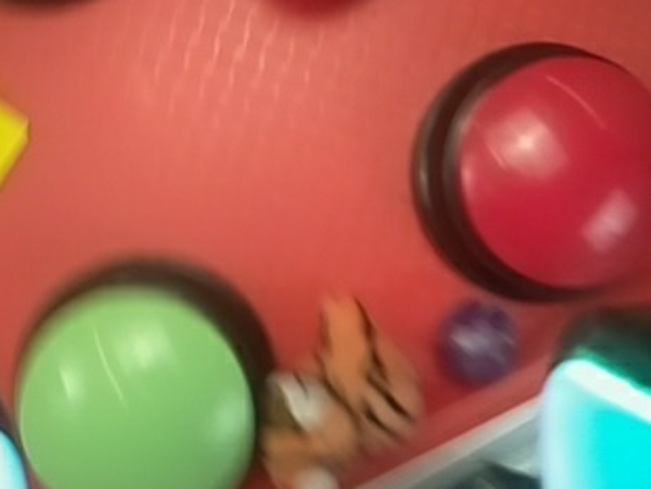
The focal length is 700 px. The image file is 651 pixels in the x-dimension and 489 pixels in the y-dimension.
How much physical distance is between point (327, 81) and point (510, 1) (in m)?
0.073

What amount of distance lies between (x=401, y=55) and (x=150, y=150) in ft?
0.312

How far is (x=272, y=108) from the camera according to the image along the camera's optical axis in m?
0.242

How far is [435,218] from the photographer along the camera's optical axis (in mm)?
234

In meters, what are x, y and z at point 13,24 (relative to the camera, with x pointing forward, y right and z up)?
(0.236, -0.112, 0.078)

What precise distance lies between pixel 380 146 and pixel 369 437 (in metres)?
0.097

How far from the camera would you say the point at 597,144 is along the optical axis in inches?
8.38

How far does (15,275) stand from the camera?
24.1 cm

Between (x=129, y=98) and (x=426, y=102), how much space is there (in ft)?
0.346

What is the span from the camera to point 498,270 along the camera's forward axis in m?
0.229

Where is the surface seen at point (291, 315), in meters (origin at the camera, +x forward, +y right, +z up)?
(0.247, -0.012, -0.025)

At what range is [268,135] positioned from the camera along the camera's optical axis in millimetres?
243

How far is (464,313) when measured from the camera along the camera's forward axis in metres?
0.236

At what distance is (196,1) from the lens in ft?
0.783

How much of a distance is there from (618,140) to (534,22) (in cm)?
5.9

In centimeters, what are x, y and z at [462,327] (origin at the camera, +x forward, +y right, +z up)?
(23.3, 4.5, -2.7)

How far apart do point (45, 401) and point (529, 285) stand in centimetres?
15.6

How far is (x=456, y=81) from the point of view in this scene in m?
0.236
